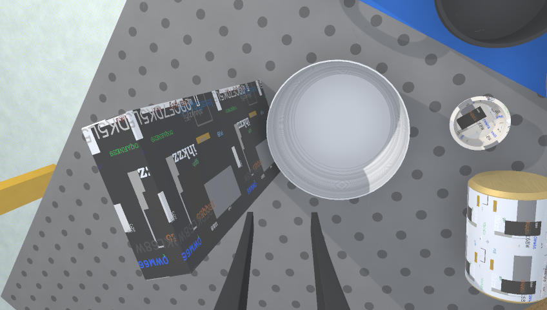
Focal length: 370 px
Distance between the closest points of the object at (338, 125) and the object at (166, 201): 6mm
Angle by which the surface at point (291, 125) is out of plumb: 33 degrees
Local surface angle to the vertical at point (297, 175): 6 degrees
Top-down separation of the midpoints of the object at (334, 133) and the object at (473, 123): 137mm
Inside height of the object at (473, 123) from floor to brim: 14mm
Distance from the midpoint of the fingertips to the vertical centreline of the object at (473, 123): 129mm
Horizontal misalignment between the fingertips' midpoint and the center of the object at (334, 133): 13mm
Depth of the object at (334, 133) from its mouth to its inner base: 57mm
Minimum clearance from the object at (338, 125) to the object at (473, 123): 44mm
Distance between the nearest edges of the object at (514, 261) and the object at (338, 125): 70mm
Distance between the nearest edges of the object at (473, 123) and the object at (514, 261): 26mm
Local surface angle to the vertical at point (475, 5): 90 degrees
